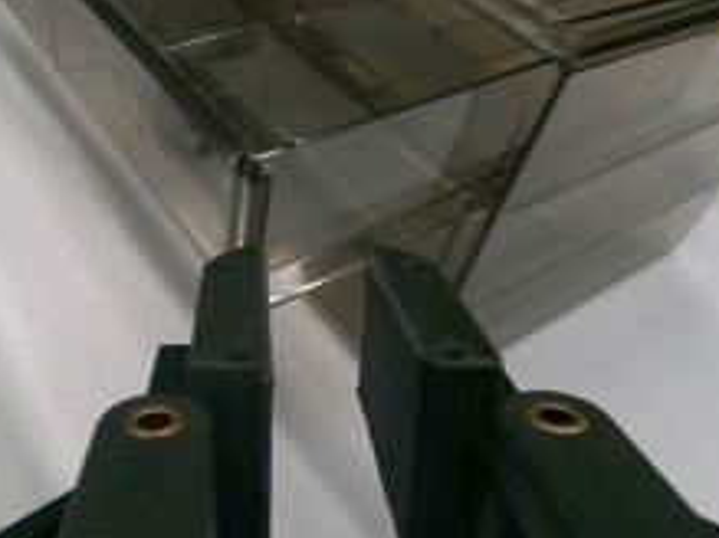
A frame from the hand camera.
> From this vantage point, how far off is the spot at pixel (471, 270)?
Its depth is about 161 millimeters.
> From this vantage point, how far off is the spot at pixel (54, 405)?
Roughly 171 millimeters.
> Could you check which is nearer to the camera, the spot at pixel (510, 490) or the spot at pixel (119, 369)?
The spot at pixel (510, 490), by the look of it.
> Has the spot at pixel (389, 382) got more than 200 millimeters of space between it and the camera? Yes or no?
No.
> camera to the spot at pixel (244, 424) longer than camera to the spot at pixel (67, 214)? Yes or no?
No.
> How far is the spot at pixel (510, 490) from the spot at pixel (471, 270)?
It comes to 95 millimeters.
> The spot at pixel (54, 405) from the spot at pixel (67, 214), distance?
approx 70 millimeters
